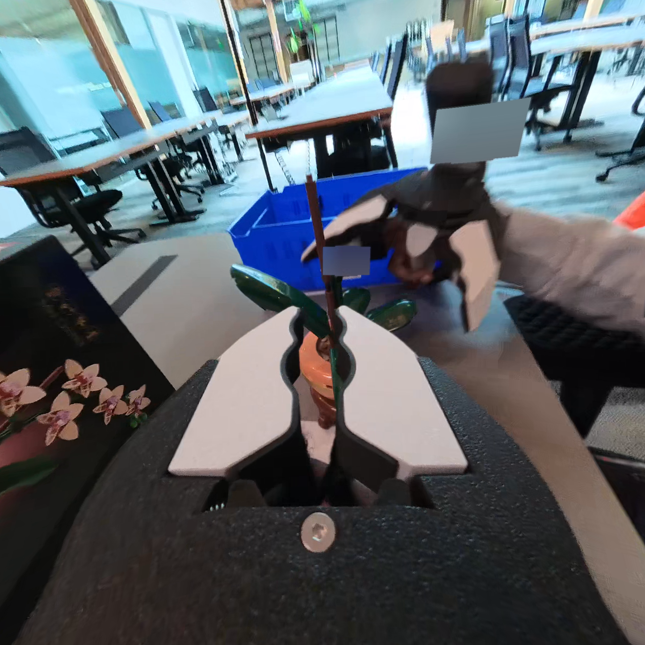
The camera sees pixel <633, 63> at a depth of 3.89 meters.
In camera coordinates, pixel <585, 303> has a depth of 0.29 meters.
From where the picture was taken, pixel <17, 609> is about 0.18 meters away.
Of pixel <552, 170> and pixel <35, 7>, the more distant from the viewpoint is pixel <35, 7>.
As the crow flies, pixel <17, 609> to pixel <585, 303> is 0.50 meters.
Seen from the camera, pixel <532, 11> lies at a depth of 4.57 meters.
